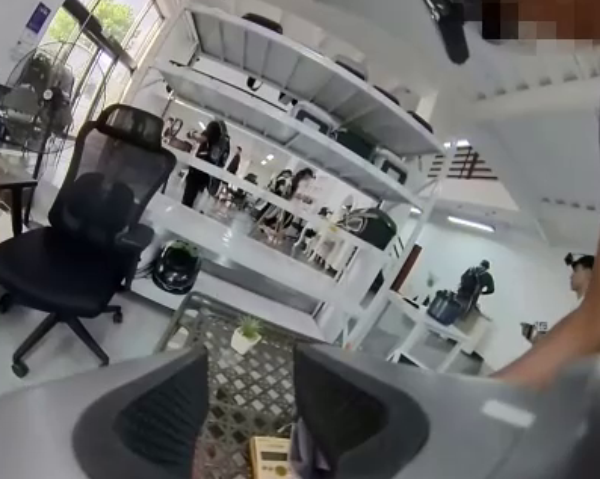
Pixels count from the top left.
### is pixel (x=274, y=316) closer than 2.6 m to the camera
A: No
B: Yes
B

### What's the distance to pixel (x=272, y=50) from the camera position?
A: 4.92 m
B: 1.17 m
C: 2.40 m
B

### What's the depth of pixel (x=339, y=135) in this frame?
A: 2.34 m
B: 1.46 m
B

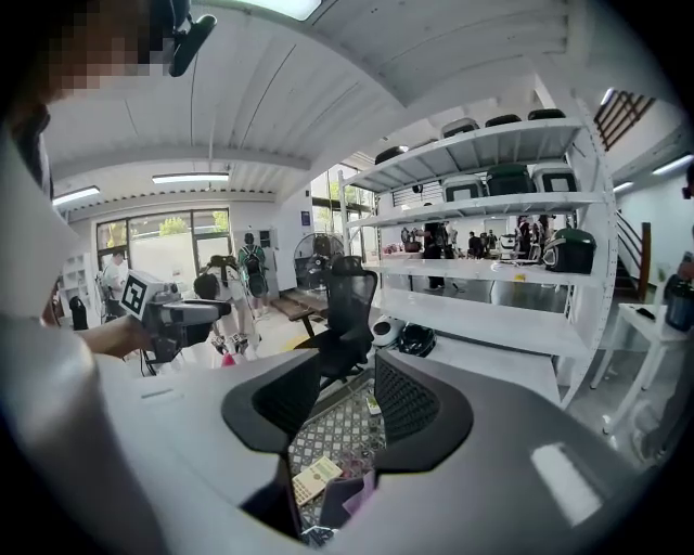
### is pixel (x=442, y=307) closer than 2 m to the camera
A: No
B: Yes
B

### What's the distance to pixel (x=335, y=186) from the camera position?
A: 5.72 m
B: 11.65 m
A

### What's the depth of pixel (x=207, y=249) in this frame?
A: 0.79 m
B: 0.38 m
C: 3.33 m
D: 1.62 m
C

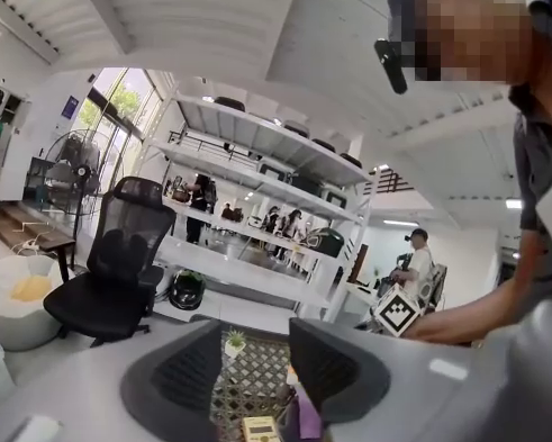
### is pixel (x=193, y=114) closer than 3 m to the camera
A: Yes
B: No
A

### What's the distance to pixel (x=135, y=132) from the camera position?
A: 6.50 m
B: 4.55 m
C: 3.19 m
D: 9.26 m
B

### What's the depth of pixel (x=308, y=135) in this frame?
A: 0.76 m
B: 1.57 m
B

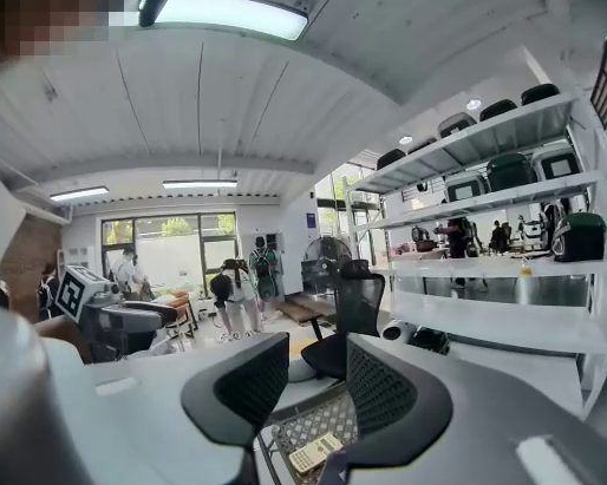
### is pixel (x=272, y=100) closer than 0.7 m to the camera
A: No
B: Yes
A

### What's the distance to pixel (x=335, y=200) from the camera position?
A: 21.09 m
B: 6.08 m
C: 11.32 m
B

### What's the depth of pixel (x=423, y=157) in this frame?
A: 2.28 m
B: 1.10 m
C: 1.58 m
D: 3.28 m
B

